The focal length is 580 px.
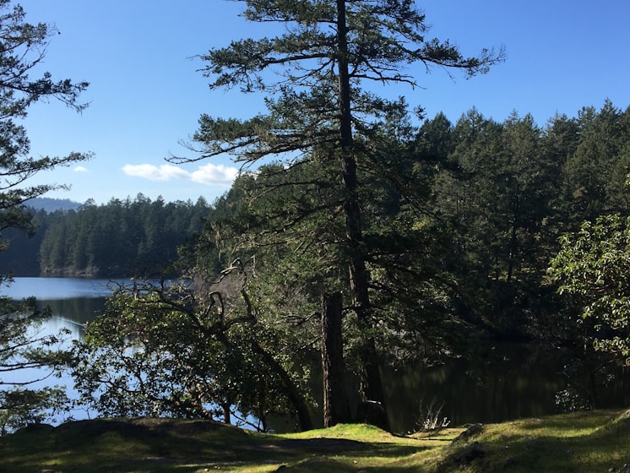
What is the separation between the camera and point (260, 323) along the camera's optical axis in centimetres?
1731

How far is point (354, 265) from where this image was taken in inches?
625

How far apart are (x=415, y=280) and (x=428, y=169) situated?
3.13 meters

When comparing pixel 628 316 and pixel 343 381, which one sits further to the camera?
pixel 343 381

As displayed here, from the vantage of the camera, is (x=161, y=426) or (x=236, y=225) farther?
(x=236, y=225)

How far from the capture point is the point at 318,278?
15.7 m

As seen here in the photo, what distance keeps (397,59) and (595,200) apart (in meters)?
33.8

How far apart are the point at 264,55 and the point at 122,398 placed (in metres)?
10.5

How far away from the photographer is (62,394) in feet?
62.4

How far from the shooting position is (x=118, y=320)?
54.8ft

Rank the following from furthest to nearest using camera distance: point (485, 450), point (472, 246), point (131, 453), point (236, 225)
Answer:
point (472, 246) → point (236, 225) → point (131, 453) → point (485, 450)

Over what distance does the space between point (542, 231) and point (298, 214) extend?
34212 millimetres

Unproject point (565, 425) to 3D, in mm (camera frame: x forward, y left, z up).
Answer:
(8172, -3535, -2667)

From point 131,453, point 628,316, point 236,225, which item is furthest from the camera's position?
point 236,225

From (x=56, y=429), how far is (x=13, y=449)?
1231mm

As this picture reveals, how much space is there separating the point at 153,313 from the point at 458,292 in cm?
864

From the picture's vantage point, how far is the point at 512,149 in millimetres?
60937

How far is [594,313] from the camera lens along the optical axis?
1039cm

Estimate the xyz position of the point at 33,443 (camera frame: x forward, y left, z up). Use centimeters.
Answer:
(1208, 595, -436)

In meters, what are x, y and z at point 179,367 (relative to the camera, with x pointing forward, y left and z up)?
(16.47, 3.89, -3.76)

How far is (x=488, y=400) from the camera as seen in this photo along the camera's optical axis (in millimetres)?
27373

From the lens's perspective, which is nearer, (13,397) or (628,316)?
(628,316)

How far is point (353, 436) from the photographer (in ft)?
43.9
